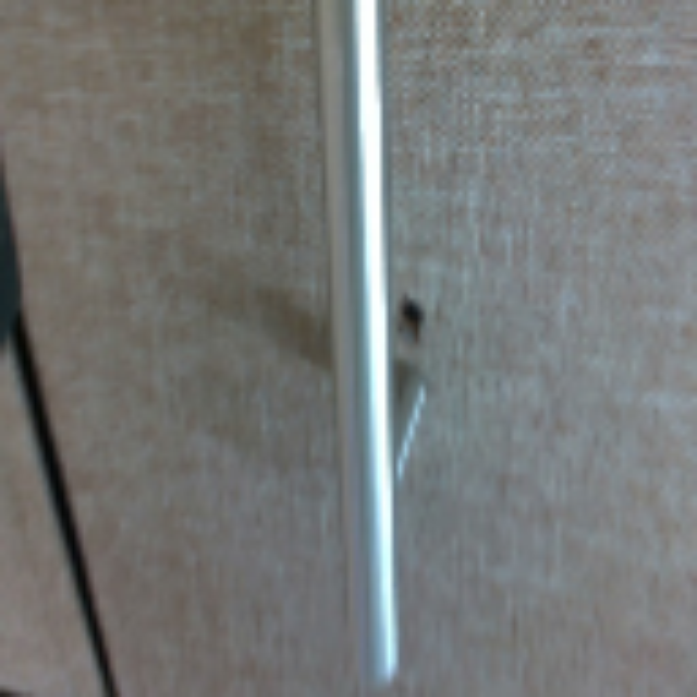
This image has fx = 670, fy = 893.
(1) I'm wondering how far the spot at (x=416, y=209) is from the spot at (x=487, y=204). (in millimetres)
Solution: 14
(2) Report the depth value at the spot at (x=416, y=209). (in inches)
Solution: 5.3
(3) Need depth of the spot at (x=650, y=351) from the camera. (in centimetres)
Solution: 13.6
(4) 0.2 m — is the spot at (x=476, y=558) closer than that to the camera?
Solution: Yes
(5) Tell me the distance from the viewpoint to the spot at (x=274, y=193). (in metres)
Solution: 0.143
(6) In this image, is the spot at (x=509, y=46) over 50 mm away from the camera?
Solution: Yes
